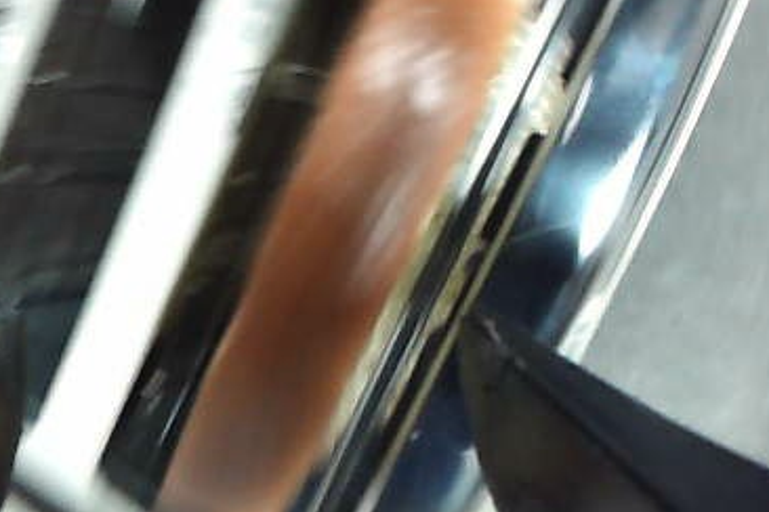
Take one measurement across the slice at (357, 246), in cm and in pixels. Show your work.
Actual span ≈ 2.3 cm
Opposite edges: (271, 208), (415, 272)
Span in the image = √((415 − 271)² + (272 − 208)²) = 158 px
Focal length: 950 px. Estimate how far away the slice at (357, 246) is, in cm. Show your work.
Distance from the camera = focal length × actual span / span in the image = 950 × 2.3 / 158 = 13.8 cm
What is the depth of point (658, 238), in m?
0.325
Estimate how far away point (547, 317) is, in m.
0.166
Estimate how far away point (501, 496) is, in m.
0.116
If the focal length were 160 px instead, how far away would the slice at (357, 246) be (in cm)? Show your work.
Distance from the camera = focal length × actual span / span in the image = 160 × 2.3 / 158 = 2.3 cm
